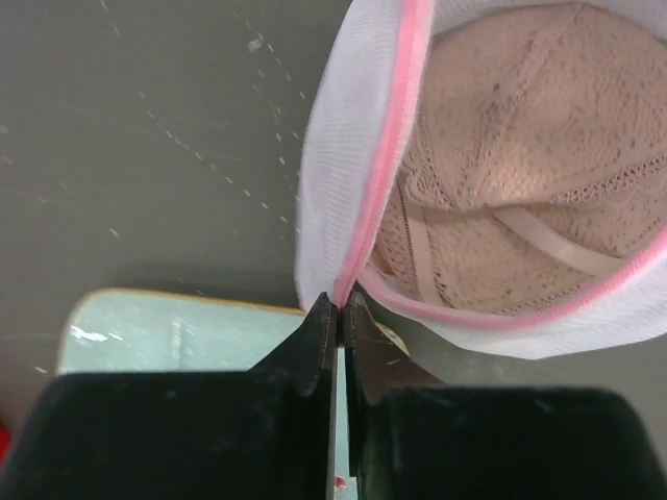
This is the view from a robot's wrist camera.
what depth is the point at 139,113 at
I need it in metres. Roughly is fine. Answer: 0.28m
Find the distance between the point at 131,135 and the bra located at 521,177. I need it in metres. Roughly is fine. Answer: 0.25m
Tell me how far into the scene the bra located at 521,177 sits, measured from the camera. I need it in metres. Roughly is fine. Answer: 0.20m
